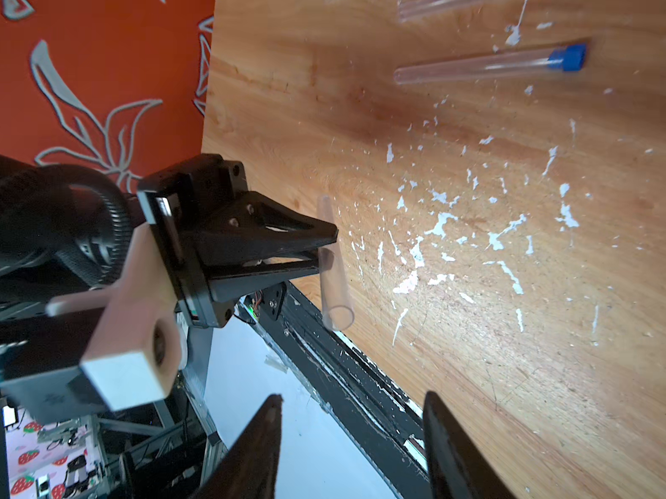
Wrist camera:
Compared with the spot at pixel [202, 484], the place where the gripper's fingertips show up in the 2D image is higher.
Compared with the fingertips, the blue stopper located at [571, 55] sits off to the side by 15.3 cm to the right.
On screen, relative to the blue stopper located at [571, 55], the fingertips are lower.
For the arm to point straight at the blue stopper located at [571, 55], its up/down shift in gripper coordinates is 11.2 cm up.
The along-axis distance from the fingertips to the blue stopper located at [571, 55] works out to 17.5 cm.
